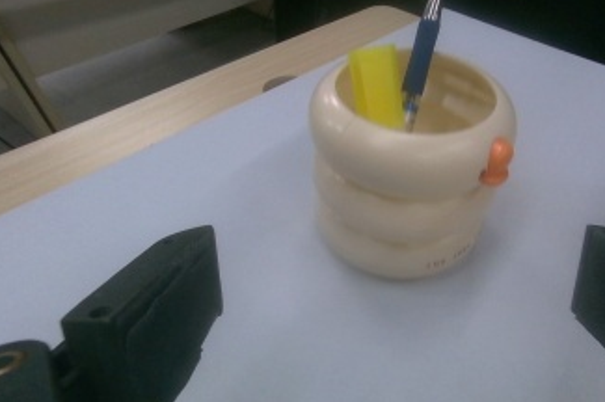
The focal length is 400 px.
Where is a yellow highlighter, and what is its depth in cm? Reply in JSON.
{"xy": [373, 62], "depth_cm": 20.9}
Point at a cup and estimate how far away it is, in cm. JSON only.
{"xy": [406, 185], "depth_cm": 17.6}
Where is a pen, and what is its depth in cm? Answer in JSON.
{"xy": [429, 28], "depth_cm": 19.5}
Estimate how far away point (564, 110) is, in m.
0.36
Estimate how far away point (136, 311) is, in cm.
6.3
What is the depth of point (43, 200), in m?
0.27
